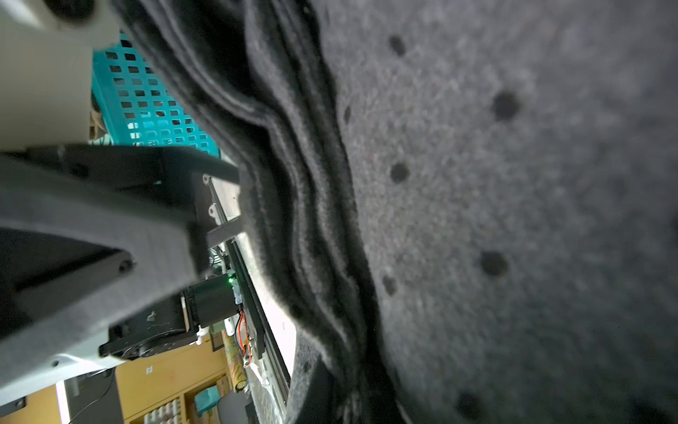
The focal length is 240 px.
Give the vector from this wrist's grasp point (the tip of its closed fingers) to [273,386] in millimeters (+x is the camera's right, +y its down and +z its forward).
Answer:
(-91, 165, 217)

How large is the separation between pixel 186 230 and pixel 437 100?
0.072 metres

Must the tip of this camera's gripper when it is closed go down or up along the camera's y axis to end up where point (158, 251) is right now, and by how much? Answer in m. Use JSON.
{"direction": "up", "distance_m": 0.040}

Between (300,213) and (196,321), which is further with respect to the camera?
(196,321)

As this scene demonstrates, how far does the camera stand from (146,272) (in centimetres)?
7.2

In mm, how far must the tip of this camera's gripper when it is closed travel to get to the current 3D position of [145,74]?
311

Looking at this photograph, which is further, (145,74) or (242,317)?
(242,317)

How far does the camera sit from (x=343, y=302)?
7.3 centimetres

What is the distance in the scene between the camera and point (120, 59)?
0.740ft

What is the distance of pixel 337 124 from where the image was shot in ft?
0.215

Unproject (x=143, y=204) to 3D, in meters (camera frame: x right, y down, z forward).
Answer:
(-0.057, -0.002, 0.068)

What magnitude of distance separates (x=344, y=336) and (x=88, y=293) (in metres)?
0.081

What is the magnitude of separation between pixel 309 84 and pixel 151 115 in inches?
11.89

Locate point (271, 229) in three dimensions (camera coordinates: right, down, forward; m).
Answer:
(-0.022, 0.005, 0.074)

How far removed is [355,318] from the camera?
0.073m

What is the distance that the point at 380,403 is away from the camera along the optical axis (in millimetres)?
61

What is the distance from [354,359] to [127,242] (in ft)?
0.239

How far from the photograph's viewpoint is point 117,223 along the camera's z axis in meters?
0.066

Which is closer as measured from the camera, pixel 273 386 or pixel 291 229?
pixel 291 229

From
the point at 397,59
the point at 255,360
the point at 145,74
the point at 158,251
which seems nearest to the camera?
the point at 397,59

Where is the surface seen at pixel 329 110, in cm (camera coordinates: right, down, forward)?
(-0.4, -2.5, 6.5)

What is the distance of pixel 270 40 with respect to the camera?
0.061 metres

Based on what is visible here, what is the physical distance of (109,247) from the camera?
0.234 feet

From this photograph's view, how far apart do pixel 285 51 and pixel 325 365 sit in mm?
86

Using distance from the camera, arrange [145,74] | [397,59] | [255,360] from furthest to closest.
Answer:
[255,360] > [145,74] > [397,59]

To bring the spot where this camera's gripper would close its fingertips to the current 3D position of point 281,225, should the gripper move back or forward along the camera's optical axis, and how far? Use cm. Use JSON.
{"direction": "back", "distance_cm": 2.0}

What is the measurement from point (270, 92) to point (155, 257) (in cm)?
5.6
